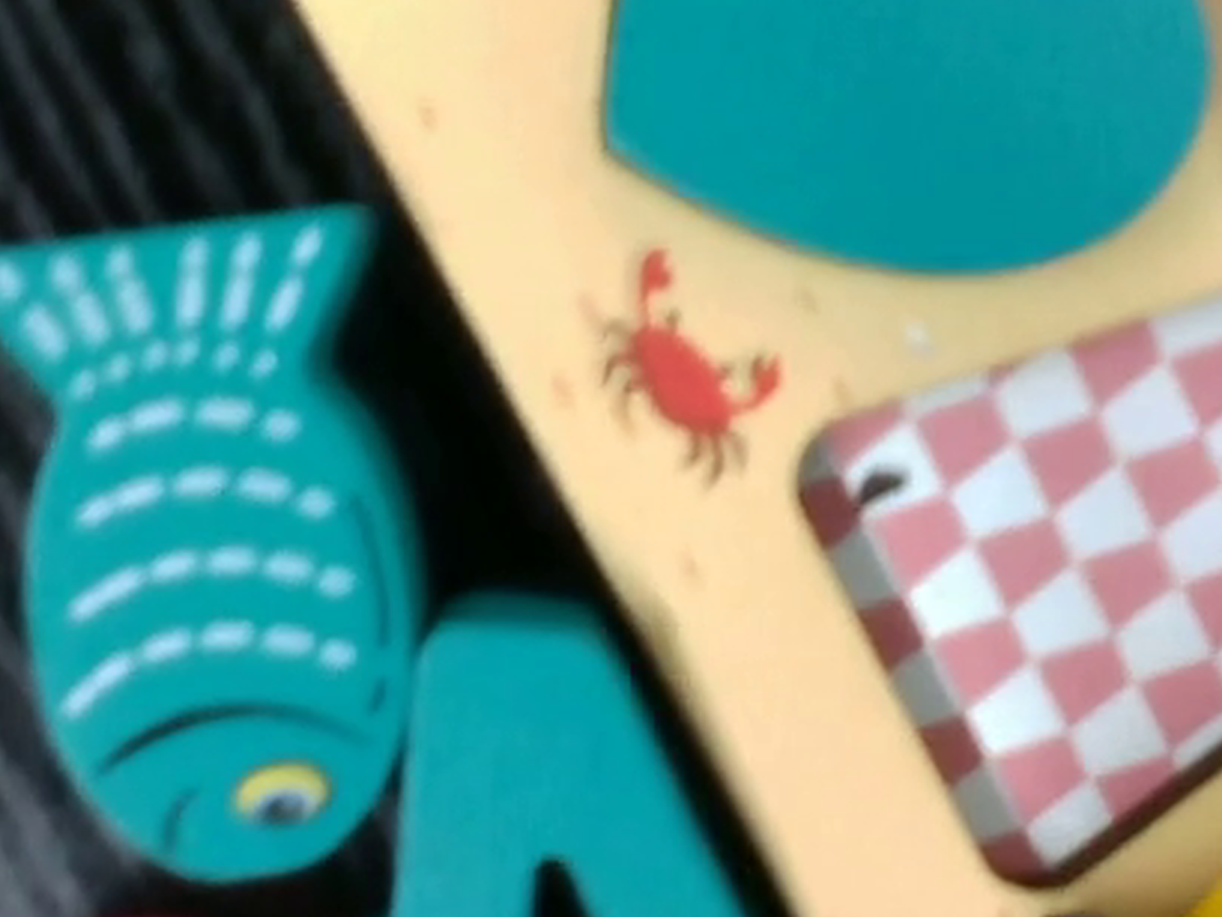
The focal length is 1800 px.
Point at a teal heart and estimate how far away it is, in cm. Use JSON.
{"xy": [900, 10], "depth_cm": 10.5}
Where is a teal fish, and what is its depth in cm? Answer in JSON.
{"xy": [192, 566], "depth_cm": 10.5}
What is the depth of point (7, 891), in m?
0.12
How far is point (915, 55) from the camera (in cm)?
10.6
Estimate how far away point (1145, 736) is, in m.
0.12
